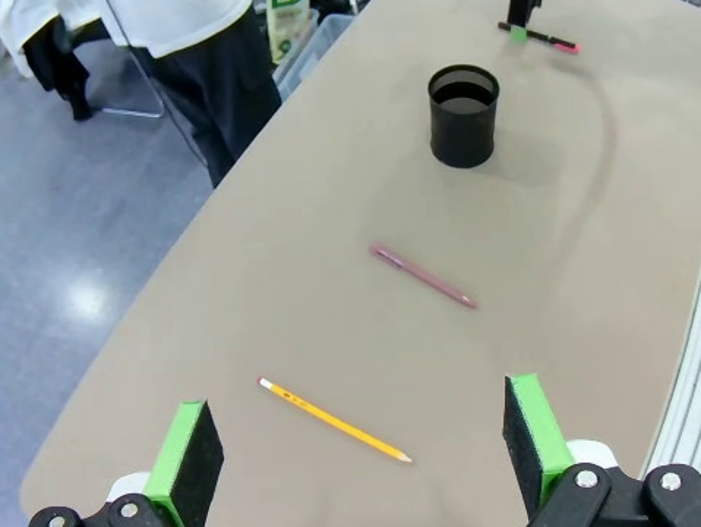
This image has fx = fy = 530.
Does the camera see the spot at pixel 152,242 from a shorter distance than the spot at pixel 88,154? (yes/no)
=> yes
How far apart, point to point, are the spot at pixel 442,520 and the spot at pixel 294,335? Answer in cm. A rough figure will do.
=> 25
please estimate depth for the spot at pixel 327,152
Answer in cm. A rough figure will do.
=> 69
If you measured from the camera, how much farther would the spot at pixel 186,218 be than the spot at pixel 294,335? Answer in cm. A rough figure will do.
=> 132
Find the distance between the spot at pixel 193,344 and the spot at pixel 327,152. Answer in cm. A rough figure will do.
=> 30
